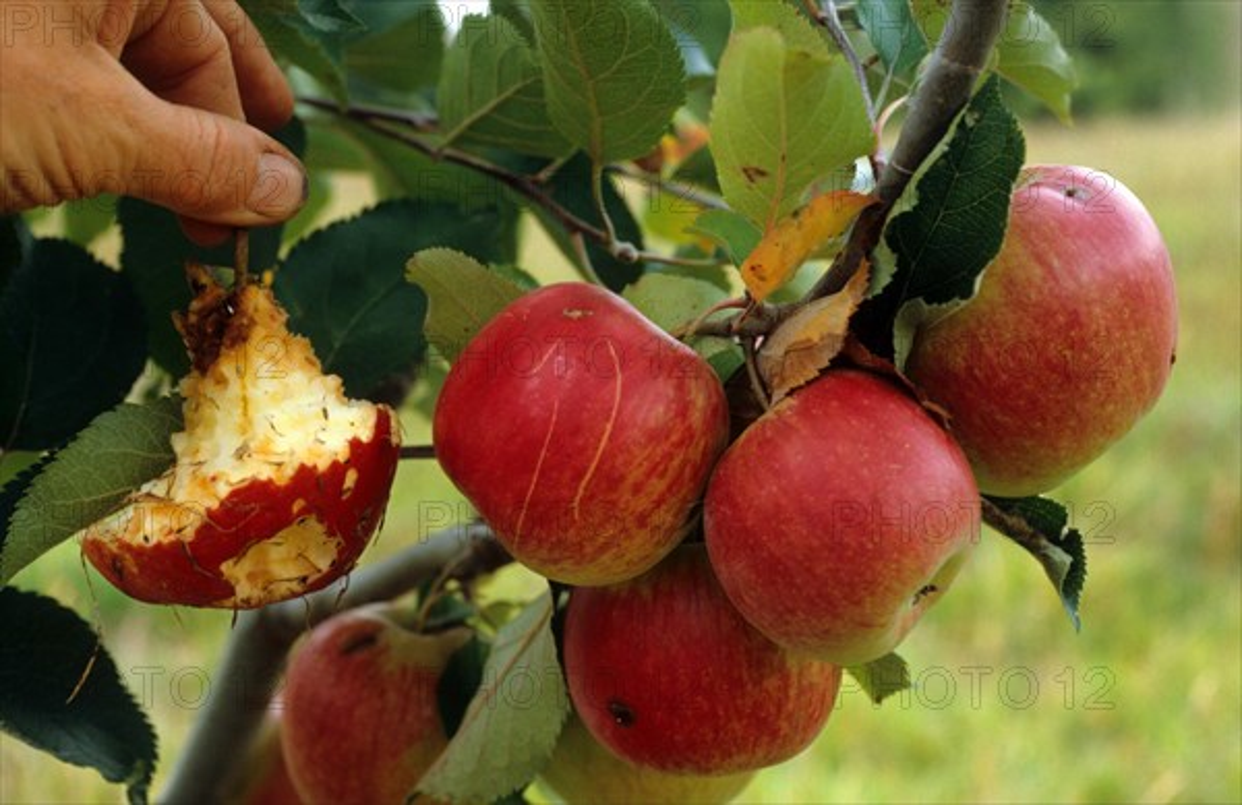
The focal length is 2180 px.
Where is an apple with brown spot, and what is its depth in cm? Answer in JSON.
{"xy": [1056, 332], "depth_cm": 48.0}
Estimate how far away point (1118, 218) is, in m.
0.49
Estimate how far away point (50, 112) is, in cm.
49.3
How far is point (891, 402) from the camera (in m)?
0.48
